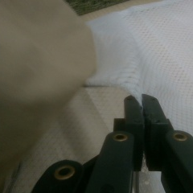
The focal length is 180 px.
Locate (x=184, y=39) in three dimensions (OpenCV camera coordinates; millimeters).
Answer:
(152, -100, 283)

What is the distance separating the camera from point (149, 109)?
88 mm

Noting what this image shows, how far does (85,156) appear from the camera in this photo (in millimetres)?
199

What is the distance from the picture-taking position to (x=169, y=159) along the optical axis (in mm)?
63

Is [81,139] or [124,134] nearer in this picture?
[124,134]

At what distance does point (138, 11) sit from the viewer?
0.306 m

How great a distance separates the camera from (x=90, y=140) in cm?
20.7

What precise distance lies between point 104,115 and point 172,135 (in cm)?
15.4

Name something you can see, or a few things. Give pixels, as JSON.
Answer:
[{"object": "beige cloth", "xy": [4, 80]}]

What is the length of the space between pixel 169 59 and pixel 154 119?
213 mm

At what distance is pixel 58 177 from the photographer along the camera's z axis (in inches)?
2.24

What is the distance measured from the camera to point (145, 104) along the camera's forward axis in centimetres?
9.4

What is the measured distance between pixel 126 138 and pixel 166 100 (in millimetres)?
181

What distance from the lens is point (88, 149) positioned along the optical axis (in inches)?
7.96

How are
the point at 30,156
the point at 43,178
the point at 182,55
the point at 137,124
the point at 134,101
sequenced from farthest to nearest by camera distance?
1. the point at 182,55
2. the point at 30,156
3. the point at 134,101
4. the point at 137,124
5. the point at 43,178

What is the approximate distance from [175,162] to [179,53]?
0.253 meters

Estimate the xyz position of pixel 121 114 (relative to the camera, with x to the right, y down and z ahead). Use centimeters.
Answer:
(3.1, 2.3, 21.8)

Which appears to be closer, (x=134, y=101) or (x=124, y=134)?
(x=124, y=134)
